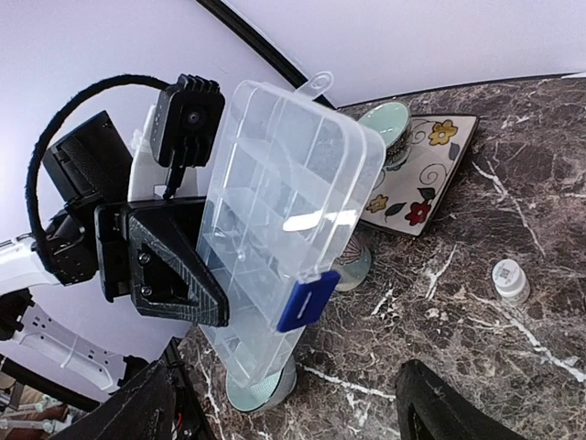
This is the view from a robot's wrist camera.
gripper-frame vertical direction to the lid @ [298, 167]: up
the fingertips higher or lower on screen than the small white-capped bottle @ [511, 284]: lower
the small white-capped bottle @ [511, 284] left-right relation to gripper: right
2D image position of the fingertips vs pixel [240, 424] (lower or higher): higher
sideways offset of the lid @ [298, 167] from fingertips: 0.4 cm to the right
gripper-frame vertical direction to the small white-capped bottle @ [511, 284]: down
